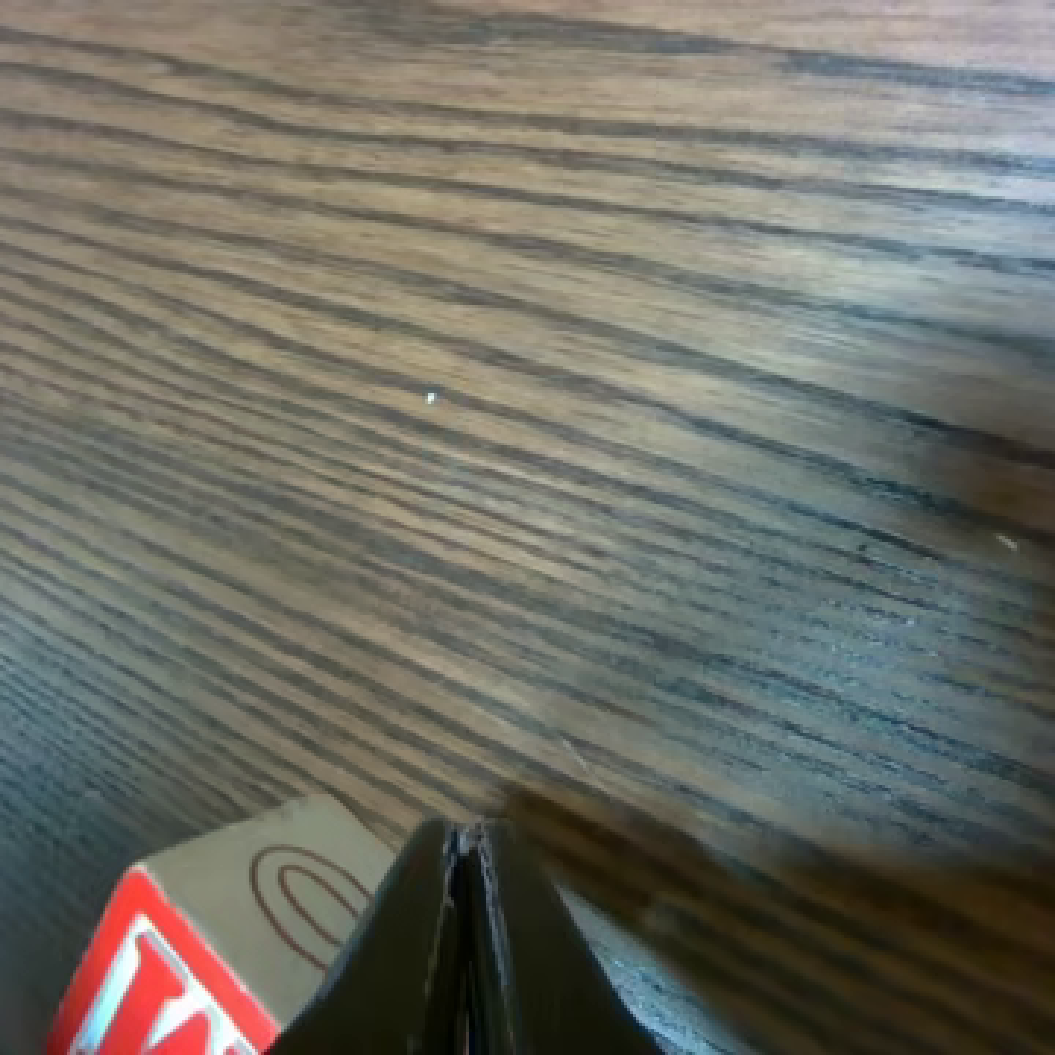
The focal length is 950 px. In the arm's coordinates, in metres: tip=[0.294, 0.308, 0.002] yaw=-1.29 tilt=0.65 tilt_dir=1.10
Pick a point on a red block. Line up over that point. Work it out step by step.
Red block: at (191, 968)
Going straight down, the gripper lands at: (514, 836)
Error right in the picture ≈ -0.019 m
Error up in the picture ≈ -0.007 m
Picture right, in the arm's axes = (cos(yaw), sin(yaw)) = (cos(-1.29), sin(-1.29)) = (0.277, -0.961)
Picture up, in the arm's axes = (-sin(yaw), cos(yaw)) = (0.961, 0.277)
Move = error right * picture right + error up * picture up = -0.019 * (0.277, -0.961) + (-0.007) * (0.961, 0.277) = (-0.012, 0.016) m
Goal = tip + move = (0.294, 0.308) + (-0.012, 0.016) = (0.282, 0.324) m
Length of the move = sqrt((-0.012)^2 + 0.016^2) = 0.02000 m
Lined up already (within 0.02 m)? 0.02000 >= 0.02, so no
